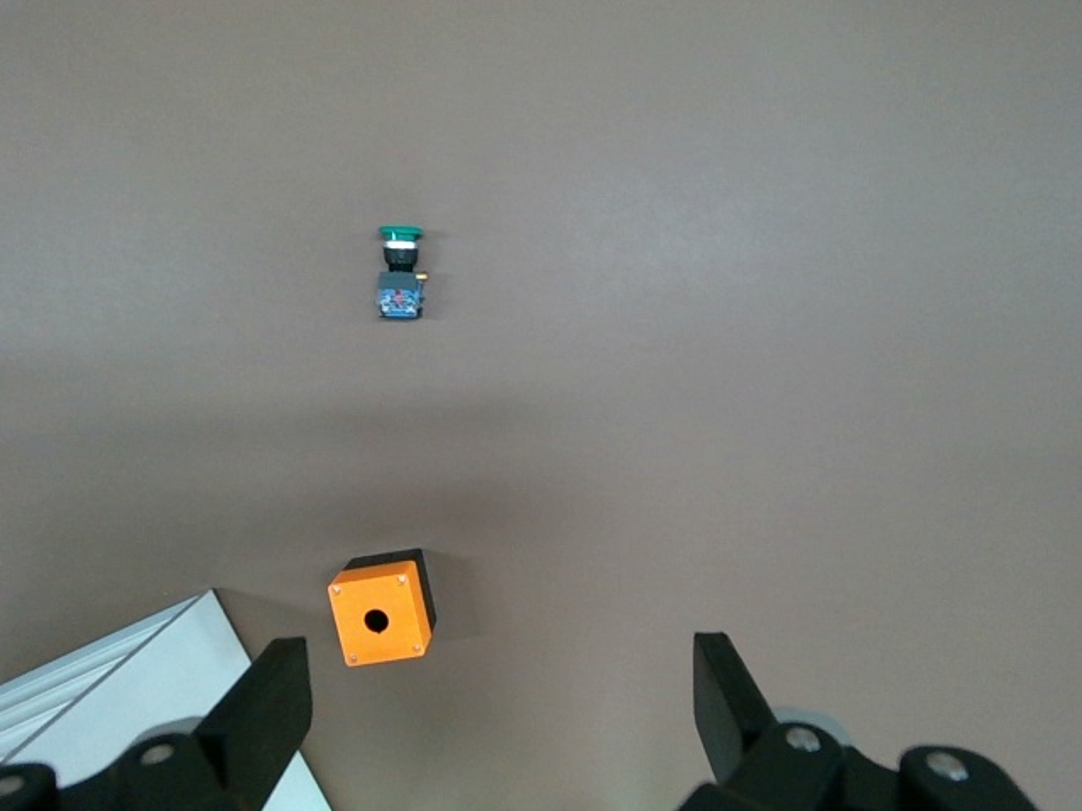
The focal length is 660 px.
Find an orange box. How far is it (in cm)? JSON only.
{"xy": [381, 595], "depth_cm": 57.1}
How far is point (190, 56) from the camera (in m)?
0.561
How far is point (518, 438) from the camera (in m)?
0.609
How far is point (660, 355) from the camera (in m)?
0.593
